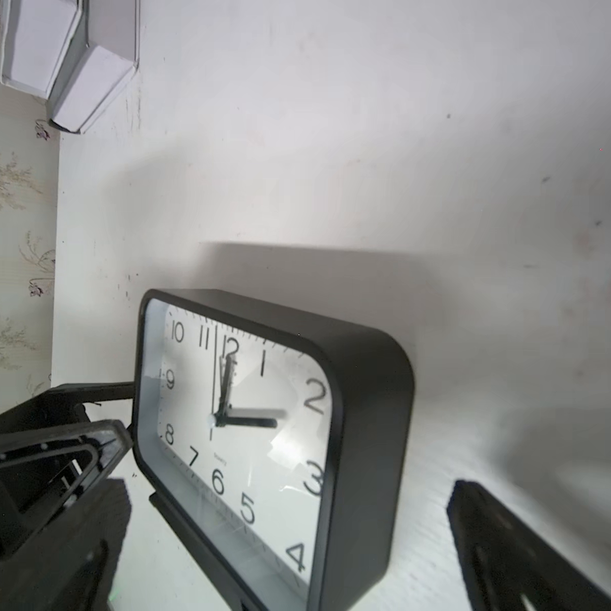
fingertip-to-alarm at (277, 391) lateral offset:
0.003 m left
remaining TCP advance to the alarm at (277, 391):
0.039 m
